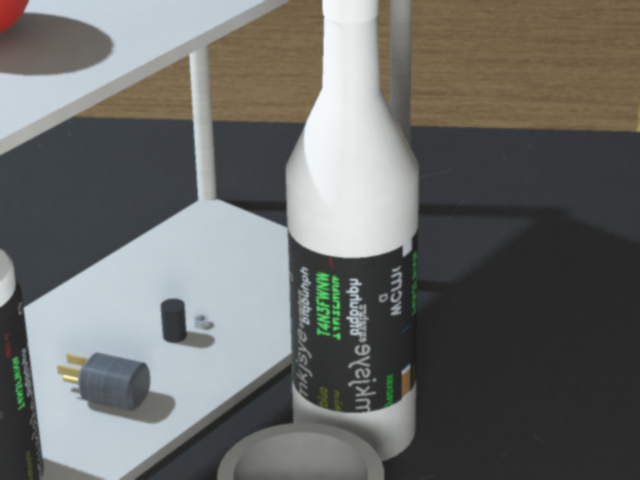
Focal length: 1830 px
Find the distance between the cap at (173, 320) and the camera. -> I'd estimate 1197 mm.
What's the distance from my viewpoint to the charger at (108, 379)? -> Estimated at 1133 mm.
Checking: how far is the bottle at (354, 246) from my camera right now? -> Somewhere near 1025 mm.
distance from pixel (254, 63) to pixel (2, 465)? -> 2348 mm
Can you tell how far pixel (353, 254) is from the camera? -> About 1028 mm from the camera.
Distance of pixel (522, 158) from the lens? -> 1425 mm or so.
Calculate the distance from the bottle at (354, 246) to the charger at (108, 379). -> Looks like 203 mm.
